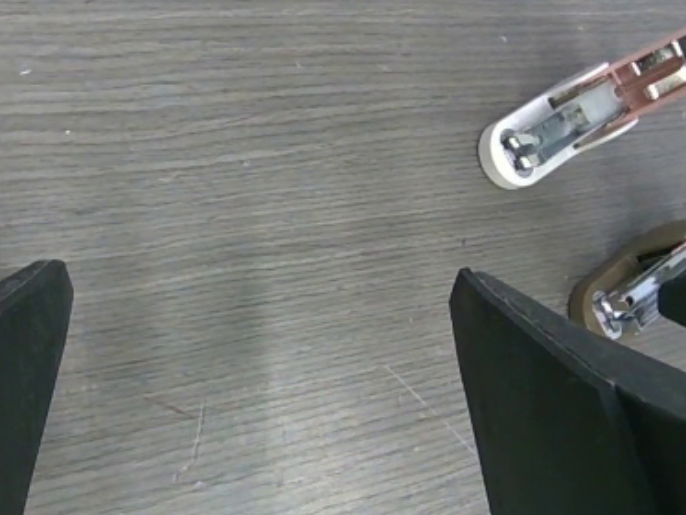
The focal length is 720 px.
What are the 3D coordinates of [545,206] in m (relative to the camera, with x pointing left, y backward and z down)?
(-0.080, -0.295, -0.021)

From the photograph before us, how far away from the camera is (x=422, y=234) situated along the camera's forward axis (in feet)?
0.873

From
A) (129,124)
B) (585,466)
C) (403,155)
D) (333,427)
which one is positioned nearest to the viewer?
(585,466)

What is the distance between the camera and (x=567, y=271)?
0.296m

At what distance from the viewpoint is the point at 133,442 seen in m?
0.210

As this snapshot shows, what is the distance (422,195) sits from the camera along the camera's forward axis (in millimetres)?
268

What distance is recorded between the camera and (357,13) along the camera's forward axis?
0.265 metres

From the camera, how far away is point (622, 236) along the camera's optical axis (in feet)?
1.026

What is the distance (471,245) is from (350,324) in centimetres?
6.0

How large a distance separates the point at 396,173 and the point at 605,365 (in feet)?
0.568

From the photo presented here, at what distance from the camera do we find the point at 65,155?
0.209 metres

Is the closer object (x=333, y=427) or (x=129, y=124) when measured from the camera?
(x=129, y=124)

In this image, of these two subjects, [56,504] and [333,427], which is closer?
[56,504]

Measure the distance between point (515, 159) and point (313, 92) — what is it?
0.083 metres

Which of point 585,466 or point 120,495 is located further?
point 120,495

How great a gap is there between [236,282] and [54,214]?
60mm

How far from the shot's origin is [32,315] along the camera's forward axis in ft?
0.400

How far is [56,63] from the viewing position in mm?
210

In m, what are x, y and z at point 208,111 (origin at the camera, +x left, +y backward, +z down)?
(0.044, -0.232, -0.048)

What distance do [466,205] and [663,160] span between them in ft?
0.366

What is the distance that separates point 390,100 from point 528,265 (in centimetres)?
8.4

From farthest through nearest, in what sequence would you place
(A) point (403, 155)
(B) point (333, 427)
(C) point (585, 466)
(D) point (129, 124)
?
(A) point (403, 155) → (B) point (333, 427) → (D) point (129, 124) → (C) point (585, 466)

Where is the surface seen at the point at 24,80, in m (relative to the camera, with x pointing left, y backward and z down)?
(0.096, -0.205, -0.053)
